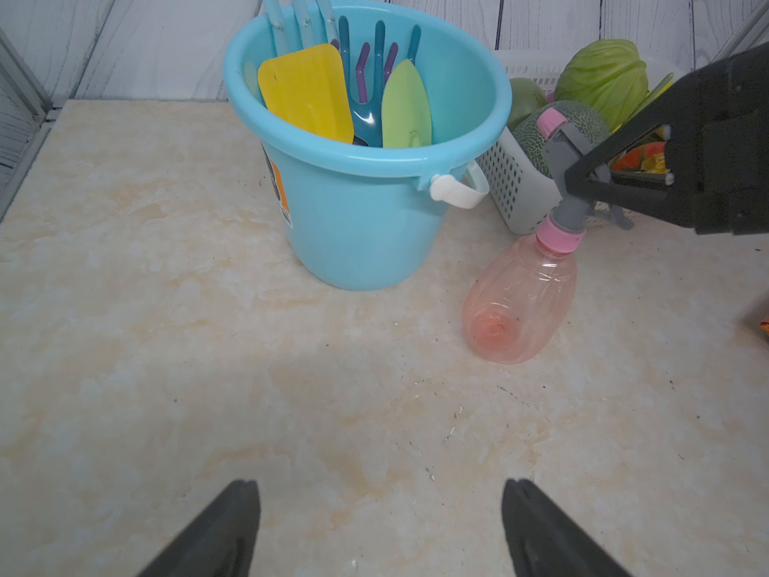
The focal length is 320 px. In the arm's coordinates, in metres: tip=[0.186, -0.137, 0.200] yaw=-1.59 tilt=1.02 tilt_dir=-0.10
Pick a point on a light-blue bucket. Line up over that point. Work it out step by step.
Light-blue bucket: pixel (365, 212)
Going straight down, the gripper lands at: (339, 501)
Gap right in the picture ≈ 0.006 m
Gap up in the picture ≈ 0.170 m
Picture right, in the arm's axes = (cos(yaw), sin(yaw)) = (cos(-1.59), sin(-1.59)) = (-0.019, -1.000)
Picture up, in the arm's axes = (-sin(yaw), cos(yaw)) = (1.000, -0.019)
Move = gap right · picture right + gap up · picture up = 0.006 · (-0.019, -1.000) + 0.170 · (1.000, -0.019) = (0.170, -0.009) m
New position = tip + move = (0.186, -0.137) + (0.170, -0.009) = (0.356, -0.146) m
Distance to move = √(0.170² + (-0.009)²) = 0.170 m
Lined up already (within 0.02 m)? 0.170 ≥ 0.02, so no
